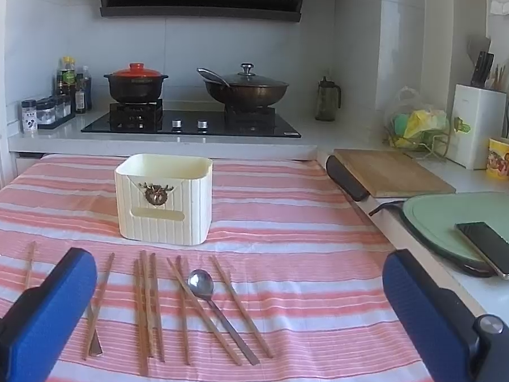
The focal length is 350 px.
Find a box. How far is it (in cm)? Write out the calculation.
Location: (165, 207)
Edges: (116, 198), (212, 201)
Size in pixels = √((212 − 116)² + (201 − 198)²) = 96 px
True size ≈ 16.6 cm
Distance = focal length × true size ÷ size in pixels = 350 × 16.6 ÷ 96 = 60.5 cm
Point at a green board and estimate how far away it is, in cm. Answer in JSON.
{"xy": [493, 220], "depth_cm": 52.4}
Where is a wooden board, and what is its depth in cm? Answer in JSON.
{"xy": [392, 174], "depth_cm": 76.2}
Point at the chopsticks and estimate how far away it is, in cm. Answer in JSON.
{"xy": [148, 305], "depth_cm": 42.2}
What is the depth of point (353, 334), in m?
0.383
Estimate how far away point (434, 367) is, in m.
0.068
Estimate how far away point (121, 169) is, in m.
0.609
